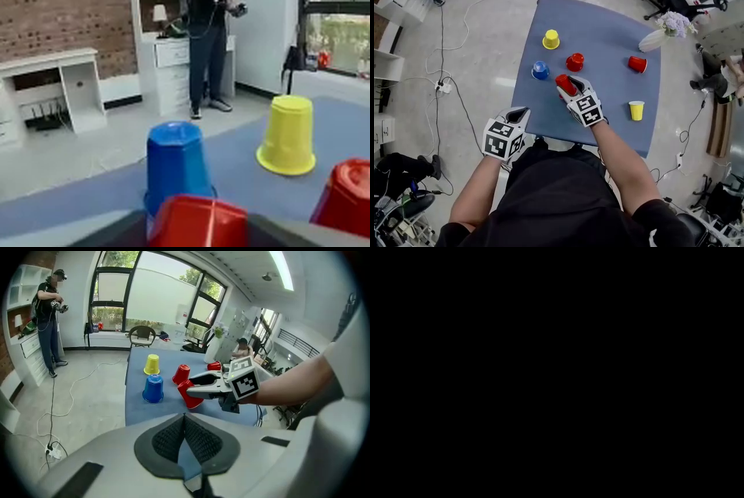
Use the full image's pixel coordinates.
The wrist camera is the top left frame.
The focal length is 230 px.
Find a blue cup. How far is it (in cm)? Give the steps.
Pixel: (176, 161)
Edge pixels: (147, 174), (205, 161)
Size in the image = √((205 − 147)² + (174 − 161)²) = 59 px
Actual size ≈ 5.1 cm
Distance = focal length × actual size / size in the image = 230 × 5.1 / 59 = 19.9 cm
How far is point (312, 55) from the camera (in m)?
2.359
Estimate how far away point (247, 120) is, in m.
2.199
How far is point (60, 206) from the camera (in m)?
0.214
